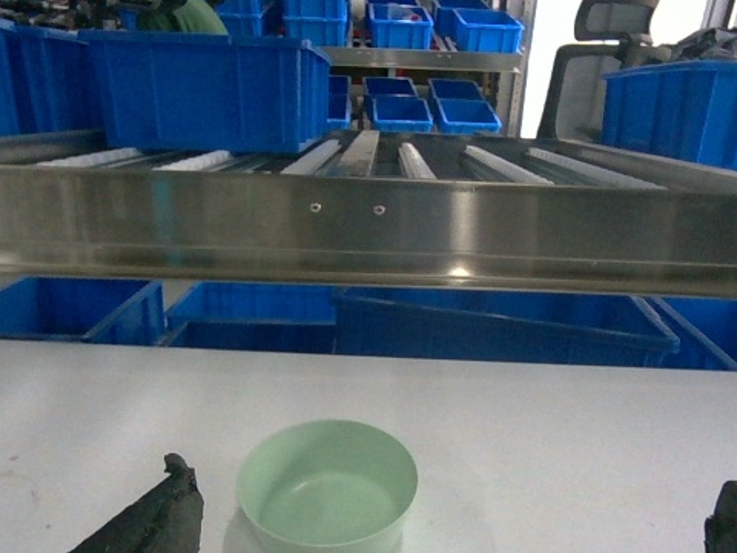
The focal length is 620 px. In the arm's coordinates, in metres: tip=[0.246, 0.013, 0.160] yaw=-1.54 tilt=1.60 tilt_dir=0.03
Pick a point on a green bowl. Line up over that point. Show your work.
Green bowl: at (329, 495)
Spot straight below the gripper: below the picture
Offset right in the picture ≈ -0.059 m
Offset up in the picture ≈ 0.271 m
Picture right, in the arm's axes = (cos(yaw), sin(yaw)) = (cos(-1.54), sin(-1.54)) = (0.031, -1.000)
Picture up, in the arm's axes = (-sin(yaw), cos(yaw)) = (1.000, 0.031)
Move = offset right × picture right + offset up × picture up = -0.059 × (0.031, -1.000) + 0.271 × (1.000, 0.031) = (0.269, 0.067) m
Target = tip + move = (0.246, 0.013) + (0.269, 0.067) = (0.515, 0.080) m
Distance to move = √(0.269² + 0.067²) = 0.277 m
Lined up to begin with (within 0.02 m)? 0.277 ≥ 0.02, so no
